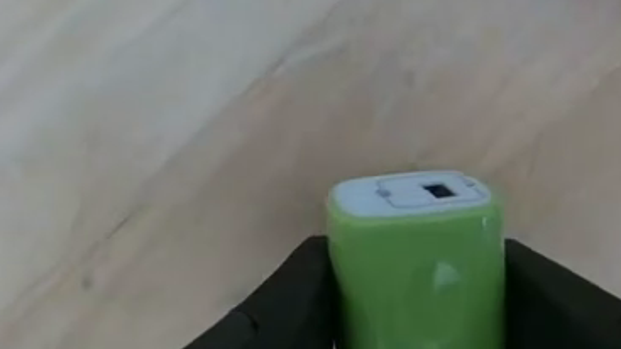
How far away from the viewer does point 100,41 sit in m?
0.11

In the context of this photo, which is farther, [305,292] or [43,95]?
[43,95]

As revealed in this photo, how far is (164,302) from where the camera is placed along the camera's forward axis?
117mm

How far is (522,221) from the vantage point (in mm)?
111

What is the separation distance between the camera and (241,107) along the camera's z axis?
0.359ft

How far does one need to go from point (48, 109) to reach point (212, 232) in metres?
0.04

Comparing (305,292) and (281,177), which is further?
(281,177)

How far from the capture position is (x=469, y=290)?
0.08m

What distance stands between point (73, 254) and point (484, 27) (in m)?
0.09

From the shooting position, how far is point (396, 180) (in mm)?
100

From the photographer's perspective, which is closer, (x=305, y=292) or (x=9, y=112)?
(x=305, y=292)

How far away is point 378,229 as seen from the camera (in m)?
0.08

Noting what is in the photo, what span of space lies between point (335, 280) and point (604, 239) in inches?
2.46

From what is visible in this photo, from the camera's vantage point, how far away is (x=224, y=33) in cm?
10.7

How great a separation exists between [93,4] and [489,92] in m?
0.08

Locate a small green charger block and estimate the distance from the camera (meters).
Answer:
(418, 282), 0.083 meters

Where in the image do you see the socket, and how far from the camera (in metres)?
[423,195], 0.090 metres

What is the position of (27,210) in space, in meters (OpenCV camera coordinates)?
(-0.056, 0.007, 0.114)

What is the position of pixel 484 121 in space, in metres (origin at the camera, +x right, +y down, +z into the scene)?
(0.035, -0.011, 0.108)
